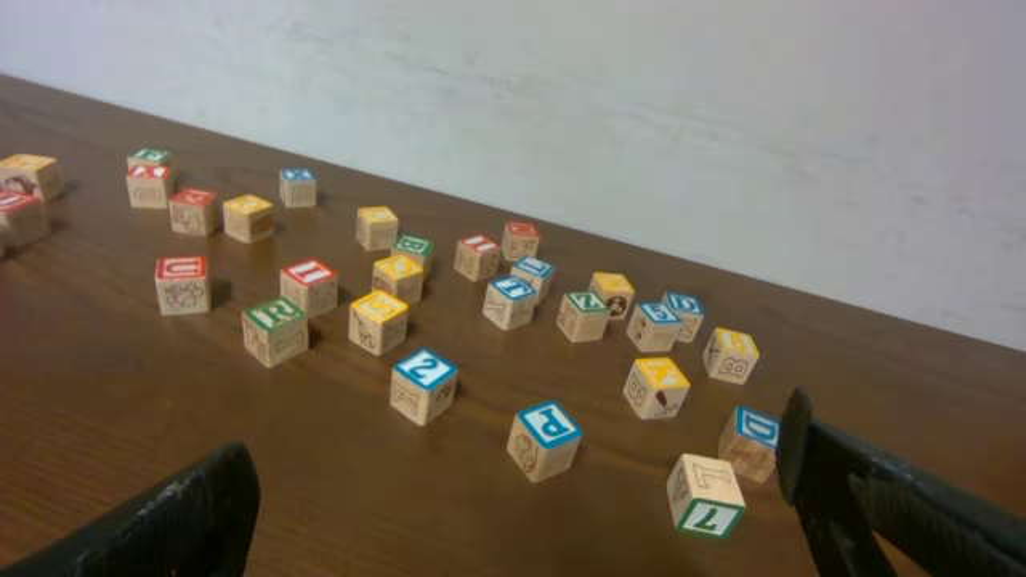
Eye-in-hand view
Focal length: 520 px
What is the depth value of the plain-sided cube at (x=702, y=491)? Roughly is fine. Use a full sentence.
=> The plain-sided cube at (x=702, y=491) is at a depth of 0.28 m.
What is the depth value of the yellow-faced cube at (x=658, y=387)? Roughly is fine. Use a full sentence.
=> The yellow-faced cube at (x=658, y=387) is at a depth of 0.35 m.
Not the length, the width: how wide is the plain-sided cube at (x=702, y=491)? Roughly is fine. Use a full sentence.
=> The real-world width of the plain-sided cube at (x=702, y=491) is close to 0.04 m.
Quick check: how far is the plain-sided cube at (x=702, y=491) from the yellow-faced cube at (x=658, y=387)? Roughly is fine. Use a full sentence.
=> The straight-line distance between the plain-sided cube at (x=702, y=491) and the yellow-faced cube at (x=658, y=387) is 0.08 m.
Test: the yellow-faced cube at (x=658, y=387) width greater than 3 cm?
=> Yes
